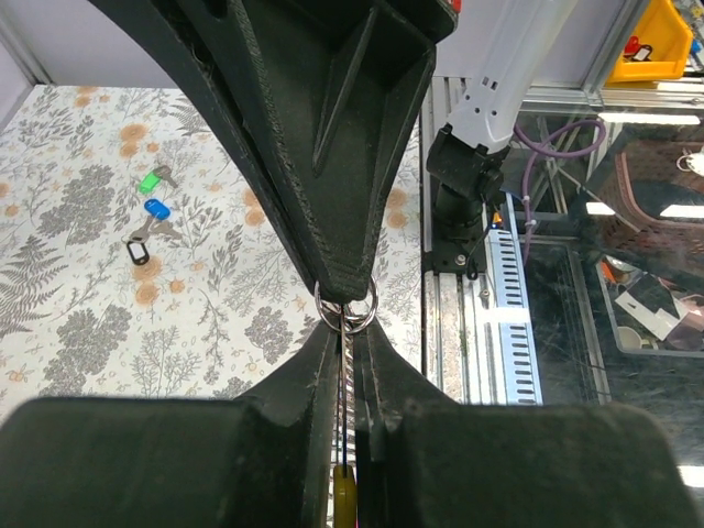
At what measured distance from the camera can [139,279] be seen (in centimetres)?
56.4

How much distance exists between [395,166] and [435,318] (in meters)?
0.43

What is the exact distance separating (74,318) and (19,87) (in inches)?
21.17

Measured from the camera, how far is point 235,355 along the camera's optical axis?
0.51 m

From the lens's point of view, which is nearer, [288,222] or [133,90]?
[288,222]

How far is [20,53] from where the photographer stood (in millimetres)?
767

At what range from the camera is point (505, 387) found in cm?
48.6

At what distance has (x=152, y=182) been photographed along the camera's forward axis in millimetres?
652

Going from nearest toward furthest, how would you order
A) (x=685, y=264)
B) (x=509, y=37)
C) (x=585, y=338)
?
(x=509, y=37) → (x=585, y=338) → (x=685, y=264)

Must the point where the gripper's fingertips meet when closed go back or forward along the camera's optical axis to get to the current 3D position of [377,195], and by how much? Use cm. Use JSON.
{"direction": "back", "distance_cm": 2.6}

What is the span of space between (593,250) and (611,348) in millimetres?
143

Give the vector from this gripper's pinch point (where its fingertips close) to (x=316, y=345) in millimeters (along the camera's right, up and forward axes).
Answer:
(-6, -1, -41)

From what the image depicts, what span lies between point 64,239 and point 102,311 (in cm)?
14.5

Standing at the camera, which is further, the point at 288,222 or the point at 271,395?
the point at 288,222

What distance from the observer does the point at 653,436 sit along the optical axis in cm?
3.3

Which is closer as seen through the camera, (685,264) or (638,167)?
(685,264)

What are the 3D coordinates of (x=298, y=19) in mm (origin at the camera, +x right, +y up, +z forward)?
(-15, 67, 113)

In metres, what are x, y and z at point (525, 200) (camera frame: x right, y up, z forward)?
(0.247, 0.100, 0.617)

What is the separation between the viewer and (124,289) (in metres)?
0.56

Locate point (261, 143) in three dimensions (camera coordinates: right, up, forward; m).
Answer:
(-0.023, 0.031, 0.106)

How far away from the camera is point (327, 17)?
11.6 centimetres

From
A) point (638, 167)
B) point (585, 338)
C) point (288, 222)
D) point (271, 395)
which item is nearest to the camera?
point (271, 395)

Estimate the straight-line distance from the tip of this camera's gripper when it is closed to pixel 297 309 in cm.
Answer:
39.7

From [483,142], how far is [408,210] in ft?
0.59

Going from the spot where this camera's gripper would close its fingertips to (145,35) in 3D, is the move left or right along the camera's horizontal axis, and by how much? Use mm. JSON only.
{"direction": "left", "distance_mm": 50}

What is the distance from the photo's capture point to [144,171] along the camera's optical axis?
666 mm

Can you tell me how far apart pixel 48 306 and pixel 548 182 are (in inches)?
28.32
